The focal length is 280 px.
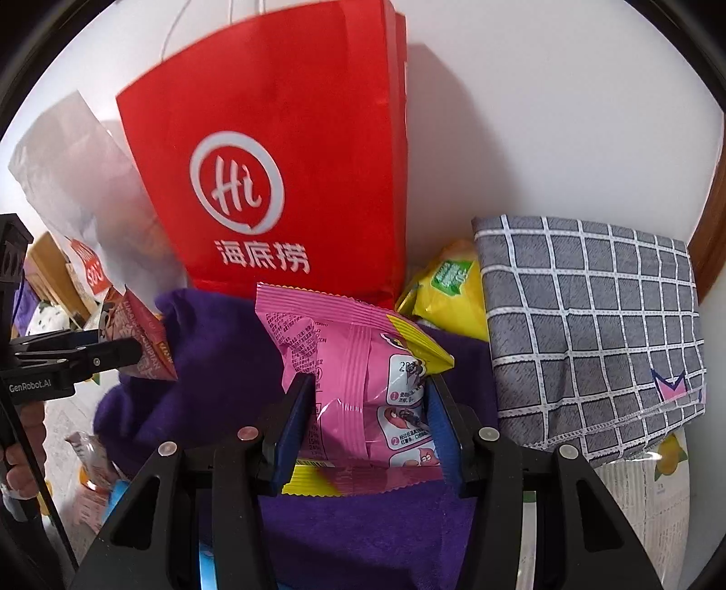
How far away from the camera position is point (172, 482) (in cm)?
4.8

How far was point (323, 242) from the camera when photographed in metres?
0.195

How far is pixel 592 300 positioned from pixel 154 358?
1.207 ft

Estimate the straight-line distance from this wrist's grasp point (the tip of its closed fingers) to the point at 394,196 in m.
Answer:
0.116

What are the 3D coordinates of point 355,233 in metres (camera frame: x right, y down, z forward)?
(-0.009, -0.052, 0.187)

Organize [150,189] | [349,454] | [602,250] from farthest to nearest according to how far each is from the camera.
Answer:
[602,250], [150,189], [349,454]

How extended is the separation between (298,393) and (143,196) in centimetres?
30.6

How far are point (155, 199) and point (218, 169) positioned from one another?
9.5 cm

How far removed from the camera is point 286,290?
133 millimetres

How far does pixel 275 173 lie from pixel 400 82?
10.6 centimetres

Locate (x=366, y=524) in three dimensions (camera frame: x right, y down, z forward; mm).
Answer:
(-2, 149, 151)

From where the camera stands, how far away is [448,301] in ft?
0.763

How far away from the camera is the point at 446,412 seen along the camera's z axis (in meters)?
0.088

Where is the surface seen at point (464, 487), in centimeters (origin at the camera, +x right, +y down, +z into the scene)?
(2.6, 4.8, 6.0)

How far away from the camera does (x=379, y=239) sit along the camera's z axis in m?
0.189

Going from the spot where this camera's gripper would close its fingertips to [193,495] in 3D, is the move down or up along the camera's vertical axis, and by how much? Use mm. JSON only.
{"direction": "down", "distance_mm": 19}

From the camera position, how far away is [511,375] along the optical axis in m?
0.181

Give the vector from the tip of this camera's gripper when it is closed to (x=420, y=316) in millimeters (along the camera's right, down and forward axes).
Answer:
(45, -30, 118)

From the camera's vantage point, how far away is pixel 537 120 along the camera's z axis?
0.185 m

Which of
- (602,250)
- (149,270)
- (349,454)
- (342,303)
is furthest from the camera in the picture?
(149,270)

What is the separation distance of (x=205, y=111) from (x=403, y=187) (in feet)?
0.525

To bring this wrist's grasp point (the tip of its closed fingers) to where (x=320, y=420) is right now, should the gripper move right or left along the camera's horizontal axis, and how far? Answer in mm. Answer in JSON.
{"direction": "left", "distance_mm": 18}

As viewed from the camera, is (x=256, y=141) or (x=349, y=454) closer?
(x=349, y=454)

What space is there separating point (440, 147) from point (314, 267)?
0.547ft

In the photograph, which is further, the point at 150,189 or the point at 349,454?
the point at 150,189

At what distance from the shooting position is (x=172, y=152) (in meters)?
0.149

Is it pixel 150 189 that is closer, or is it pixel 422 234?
pixel 150 189
